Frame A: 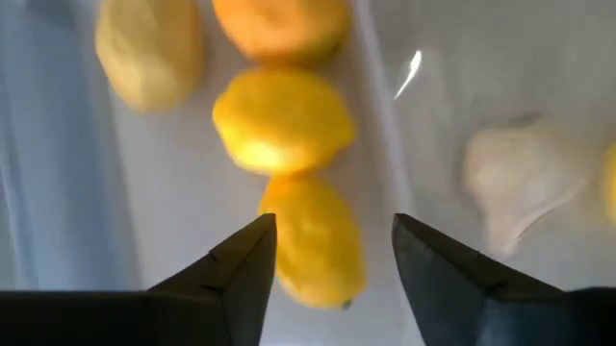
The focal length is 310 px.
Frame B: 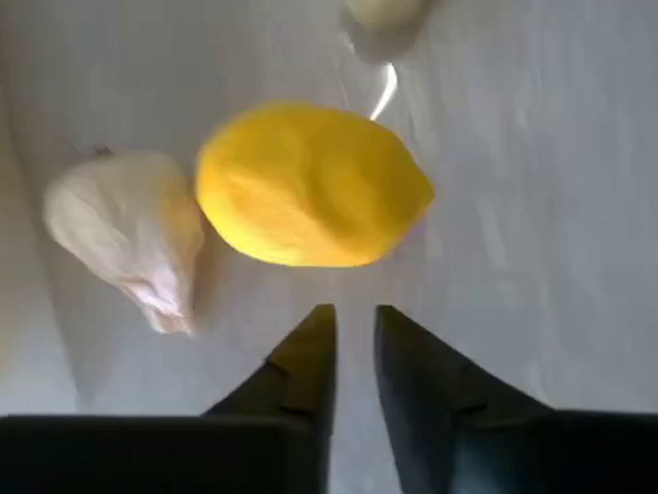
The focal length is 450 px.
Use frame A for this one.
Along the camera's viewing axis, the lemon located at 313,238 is 13 centimetres out.
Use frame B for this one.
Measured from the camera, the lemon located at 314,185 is 11 centimetres away.
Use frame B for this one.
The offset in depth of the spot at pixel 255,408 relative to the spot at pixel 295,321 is -10 centimetres.
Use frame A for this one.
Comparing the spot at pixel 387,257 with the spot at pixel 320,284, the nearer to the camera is the spot at pixel 320,284.
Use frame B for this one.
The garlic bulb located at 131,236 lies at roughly 13 centimetres from the camera.
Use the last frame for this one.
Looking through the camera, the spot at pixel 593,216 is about 15 centimetres away.
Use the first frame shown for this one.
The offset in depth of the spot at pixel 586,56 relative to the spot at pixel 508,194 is 2 centimetres.
